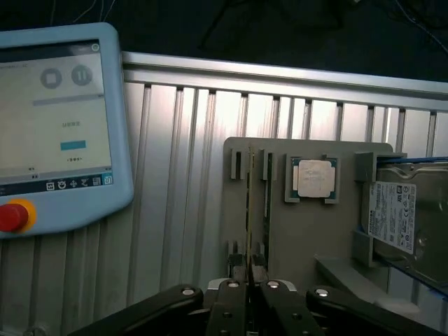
Need the farther of the hard drive at column 392, row 217 and the processor at column 313, row 179 from the camera.
Options: the hard drive | the processor
the processor
Estimate the distance that separates the teach pendant at column 63, row 134 and the red button at column 15, row 216.
Options: 4.5 centimeters | 9.9 centimeters | 2.1 centimeters
9.9 centimeters
Is the slatted bench at column 175, row 175 less than 10 centimeters out from the lens?
Options: No | Yes
No
